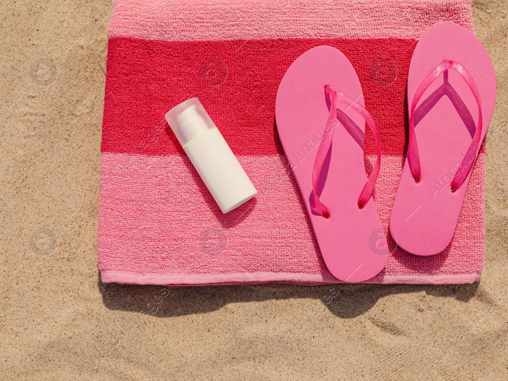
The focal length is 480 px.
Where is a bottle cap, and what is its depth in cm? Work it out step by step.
Position in the image: (189, 120)
Opposite edges: (169, 125), (209, 116)
Size in pixels = √((209 − 169)² + (125 − 116)²) = 41 px
True size ≈ 4.4 cm
Distance = focal length × true size / size in pixels = 480 × 4.4 / 41 = 51.5 cm
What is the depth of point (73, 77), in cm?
57.1
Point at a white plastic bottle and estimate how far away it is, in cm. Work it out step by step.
Position in the image: (211, 154)
Opposite edges: (178, 104), (240, 203)
Size in pixels = √((240 − 178)² + (203 − 104)²) = 117 px
True size ≈ 12.2 cm
Distance = focal length × true size / size in pixels = 480 × 12.2 / 117 = 50.1 cm
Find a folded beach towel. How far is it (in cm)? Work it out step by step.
Position in the image: (243, 113)
Opposite edges: (102, 175), (471, 29)
Size in pixels = √((471 − 102)² + (175 − 29)²) = 397 px
True size ≈ 43.6 cm
Distance = focal length × true size / size in pixels = 480 × 43.6 / 397 = 52.7 cm
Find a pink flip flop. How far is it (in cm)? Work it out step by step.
Position in the image: (331, 159)
Opposite edges: (309, 50), (356, 282)
Size in pixels = √((356 − 309)² + (282 − 50)²) = 237 px
True size ≈ 25.8 cm
Distance = focal length × true size / size in pixels = 480 × 25.8 / 237 = 52.3 cm
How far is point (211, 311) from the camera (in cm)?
54.9
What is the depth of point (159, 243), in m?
0.527
